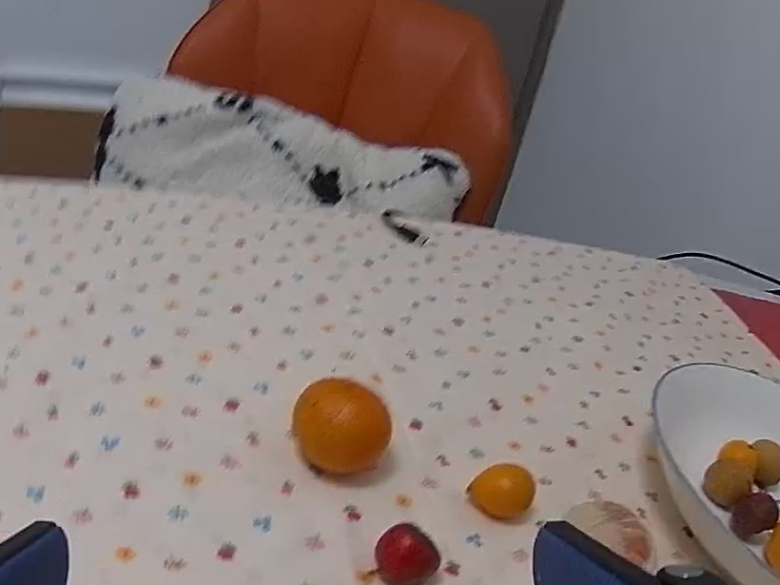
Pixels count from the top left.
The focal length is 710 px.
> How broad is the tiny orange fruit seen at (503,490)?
0.026 metres
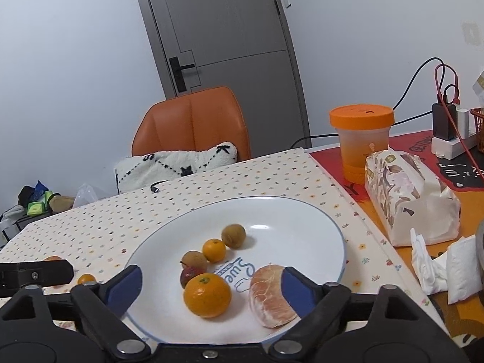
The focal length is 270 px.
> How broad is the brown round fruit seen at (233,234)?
0.026 metres
